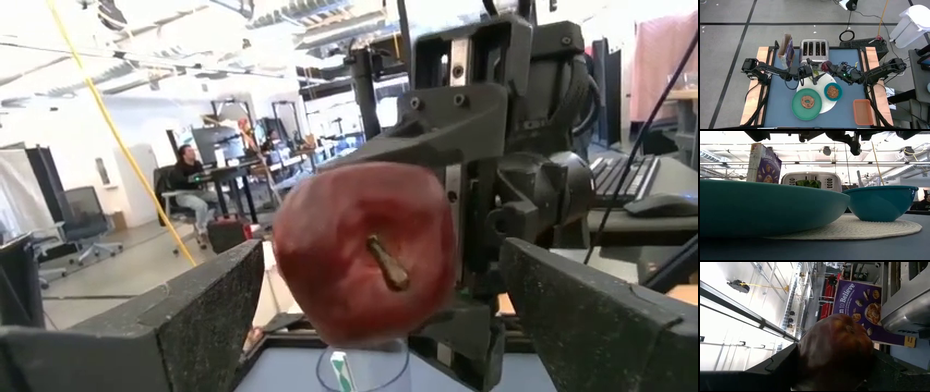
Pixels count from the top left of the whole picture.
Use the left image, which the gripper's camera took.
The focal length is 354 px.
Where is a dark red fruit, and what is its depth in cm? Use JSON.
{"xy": [366, 253], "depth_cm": 10.0}
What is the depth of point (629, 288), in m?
0.072
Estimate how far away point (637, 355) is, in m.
0.062
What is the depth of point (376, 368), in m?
0.292
